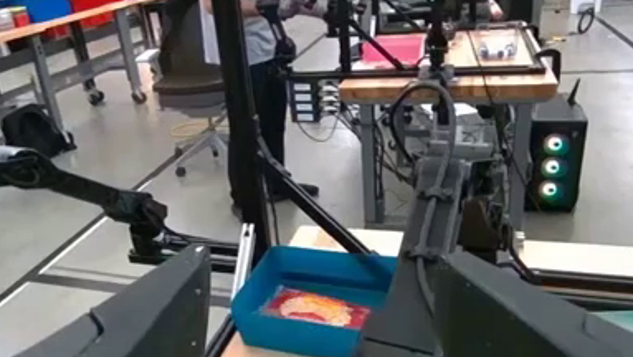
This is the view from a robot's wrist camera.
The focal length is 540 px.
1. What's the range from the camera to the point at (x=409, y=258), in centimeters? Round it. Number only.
45
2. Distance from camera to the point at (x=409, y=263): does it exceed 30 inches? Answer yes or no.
No.
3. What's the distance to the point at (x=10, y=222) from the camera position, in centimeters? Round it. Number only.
308
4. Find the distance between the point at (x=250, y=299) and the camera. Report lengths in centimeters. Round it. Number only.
82
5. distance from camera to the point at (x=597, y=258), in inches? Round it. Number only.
37
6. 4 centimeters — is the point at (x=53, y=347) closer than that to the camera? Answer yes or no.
No.
